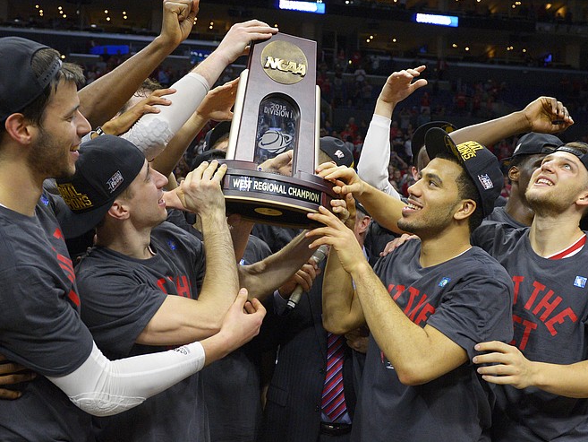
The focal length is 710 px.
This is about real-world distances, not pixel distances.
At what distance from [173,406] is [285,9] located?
24.8 metres

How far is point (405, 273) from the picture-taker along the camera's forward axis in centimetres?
292

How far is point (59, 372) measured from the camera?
6.47ft

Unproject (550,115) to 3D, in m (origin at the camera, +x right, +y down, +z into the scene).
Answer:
(1.31, -0.54, 3.61)

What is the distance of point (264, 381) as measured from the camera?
139 inches

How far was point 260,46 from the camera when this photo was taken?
9.05 ft

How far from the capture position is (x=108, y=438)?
237 cm

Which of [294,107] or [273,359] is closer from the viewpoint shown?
[294,107]

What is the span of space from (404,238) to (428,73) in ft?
77.6

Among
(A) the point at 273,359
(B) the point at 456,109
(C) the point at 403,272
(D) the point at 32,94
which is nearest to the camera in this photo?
(D) the point at 32,94

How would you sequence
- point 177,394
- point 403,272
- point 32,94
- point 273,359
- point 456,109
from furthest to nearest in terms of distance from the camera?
1. point 456,109
2. point 273,359
3. point 403,272
4. point 177,394
5. point 32,94

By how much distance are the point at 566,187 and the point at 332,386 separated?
136 cm

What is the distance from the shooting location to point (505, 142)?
21.7 meters

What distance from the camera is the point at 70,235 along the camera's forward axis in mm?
2464

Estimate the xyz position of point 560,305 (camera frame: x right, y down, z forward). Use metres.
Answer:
(1.06, 0.34, 2.84)

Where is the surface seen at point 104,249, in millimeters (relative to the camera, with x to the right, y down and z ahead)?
(-672, 101, 2536)

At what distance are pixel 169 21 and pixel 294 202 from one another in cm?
105

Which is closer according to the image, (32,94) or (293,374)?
(32,94)

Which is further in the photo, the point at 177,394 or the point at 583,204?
the point at 583,204

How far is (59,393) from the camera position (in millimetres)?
2127

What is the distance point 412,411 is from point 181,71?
68.1ft

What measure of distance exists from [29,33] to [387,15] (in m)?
12.8

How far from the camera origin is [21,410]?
2.05 m
